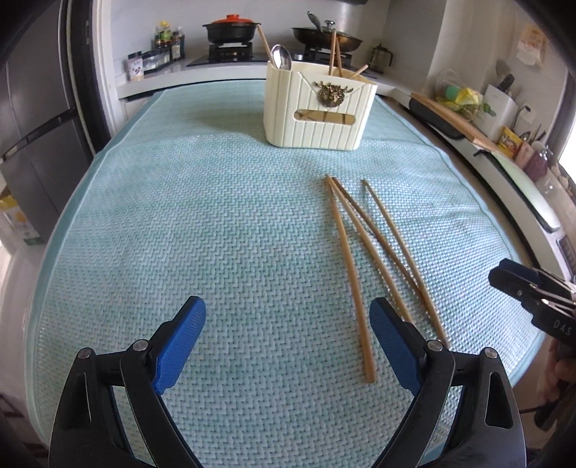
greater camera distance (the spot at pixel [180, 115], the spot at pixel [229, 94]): the spot at pixel [229, 94]
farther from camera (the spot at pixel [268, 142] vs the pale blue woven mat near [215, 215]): the spot at pixel [268, 142]
